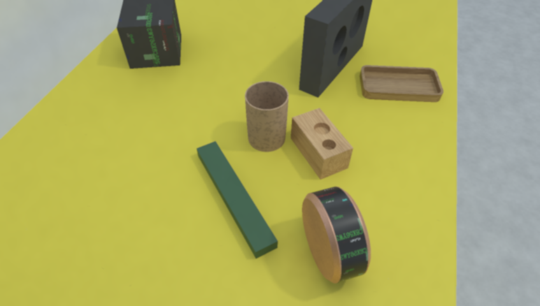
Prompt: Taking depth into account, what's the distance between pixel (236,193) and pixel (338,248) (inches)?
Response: 5.7 inches

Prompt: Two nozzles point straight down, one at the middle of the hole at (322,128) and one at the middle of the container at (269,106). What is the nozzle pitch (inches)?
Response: 2.7 inches

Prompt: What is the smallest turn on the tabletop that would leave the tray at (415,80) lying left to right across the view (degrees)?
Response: 3 deg

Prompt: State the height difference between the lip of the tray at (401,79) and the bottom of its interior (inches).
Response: 0.4 inches

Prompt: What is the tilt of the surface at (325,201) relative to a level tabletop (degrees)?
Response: 17 deg

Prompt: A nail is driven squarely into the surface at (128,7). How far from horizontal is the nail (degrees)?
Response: 90 deg

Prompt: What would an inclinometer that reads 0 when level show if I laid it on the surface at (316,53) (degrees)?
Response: 90 deg

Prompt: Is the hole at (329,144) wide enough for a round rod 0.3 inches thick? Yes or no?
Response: yes

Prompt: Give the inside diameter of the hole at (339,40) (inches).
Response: 1.6 inches

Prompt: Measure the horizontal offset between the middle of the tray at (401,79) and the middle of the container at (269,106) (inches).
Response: 8.6 inches

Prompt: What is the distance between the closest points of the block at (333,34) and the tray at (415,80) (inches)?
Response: 1.1 inches

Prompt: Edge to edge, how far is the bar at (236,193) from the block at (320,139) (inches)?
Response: 3.5 inches

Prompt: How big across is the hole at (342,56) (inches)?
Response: 1.2 inches

